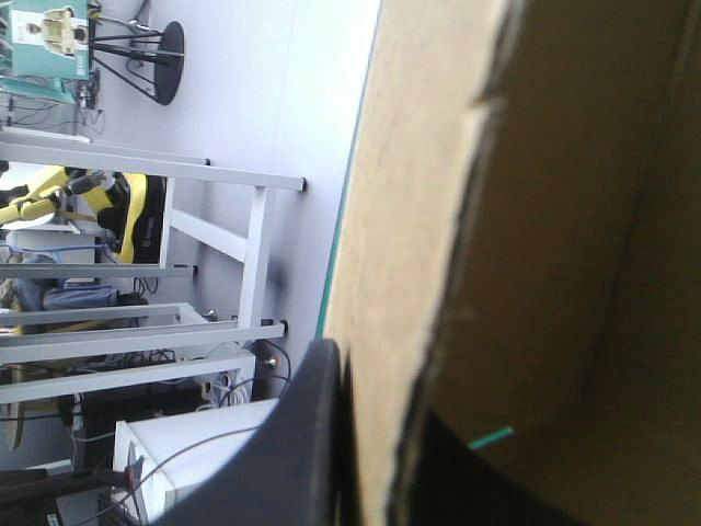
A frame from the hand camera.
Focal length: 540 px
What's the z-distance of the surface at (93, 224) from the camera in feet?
Around 11.4 feet
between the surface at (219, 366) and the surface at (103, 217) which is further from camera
The surface at (103, 217)
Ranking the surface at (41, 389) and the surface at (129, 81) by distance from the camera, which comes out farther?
The surface at (129, 81)
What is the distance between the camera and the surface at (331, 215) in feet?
Around 5.9 feet
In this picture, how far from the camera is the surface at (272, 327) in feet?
Around 6.5 feet
